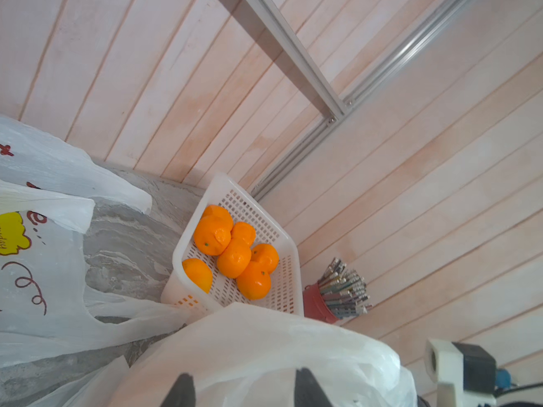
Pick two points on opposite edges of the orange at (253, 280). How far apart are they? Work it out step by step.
True size ≈ 6.6 cm
Endpoints: (242, 272), (268, 292)
Size in pixels = √((268 − 242)² + (292 − 272)²) = 33 px
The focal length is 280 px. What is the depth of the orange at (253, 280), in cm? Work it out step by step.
Depth = focal length × true size ÷ size in pixels = 280 × 6.6 ÷ 33 = 56.0 cm
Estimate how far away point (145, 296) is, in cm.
41.8
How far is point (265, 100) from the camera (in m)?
0.637
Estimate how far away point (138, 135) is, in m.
0.551
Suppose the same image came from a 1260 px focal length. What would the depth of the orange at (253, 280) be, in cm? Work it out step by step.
Depth = focal length × true size ÷ size in pixels = 1260 × 6.6 ÷ 33 = 252.0 cm
